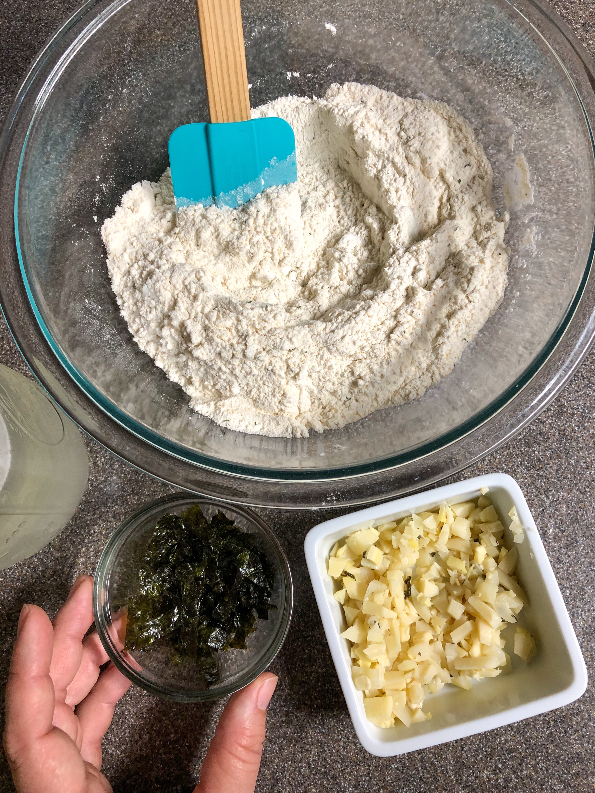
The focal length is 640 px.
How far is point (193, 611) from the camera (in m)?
0.282
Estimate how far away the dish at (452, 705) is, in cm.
30.2
